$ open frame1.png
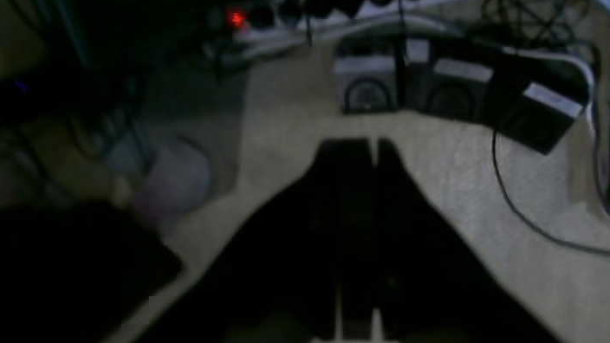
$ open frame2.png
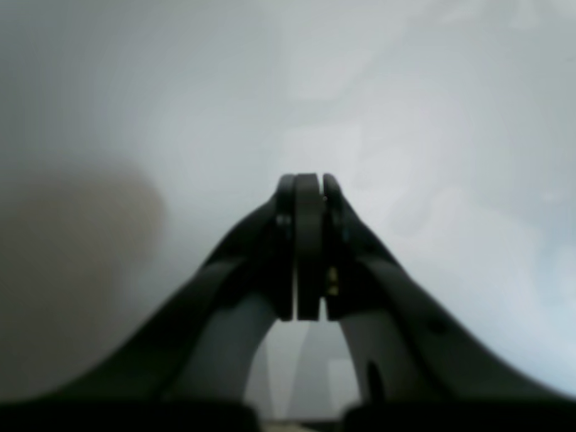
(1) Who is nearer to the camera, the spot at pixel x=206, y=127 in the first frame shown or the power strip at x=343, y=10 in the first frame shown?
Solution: The power strip at x=343, y=10 in the first frame shown
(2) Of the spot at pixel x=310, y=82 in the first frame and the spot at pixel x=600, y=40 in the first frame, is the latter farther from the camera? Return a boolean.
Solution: False
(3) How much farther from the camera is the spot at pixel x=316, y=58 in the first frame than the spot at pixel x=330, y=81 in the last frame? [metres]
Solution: 0.554 meters
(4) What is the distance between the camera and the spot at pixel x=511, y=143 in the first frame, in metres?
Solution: 0.711 meters
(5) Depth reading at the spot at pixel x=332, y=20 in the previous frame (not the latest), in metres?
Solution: 0.652 meters
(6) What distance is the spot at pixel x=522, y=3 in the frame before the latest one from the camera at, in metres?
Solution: 0.636 meters
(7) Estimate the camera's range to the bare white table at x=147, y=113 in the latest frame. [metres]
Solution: 0.194 meters
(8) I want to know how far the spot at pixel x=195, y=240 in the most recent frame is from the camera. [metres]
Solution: 0.179 meters
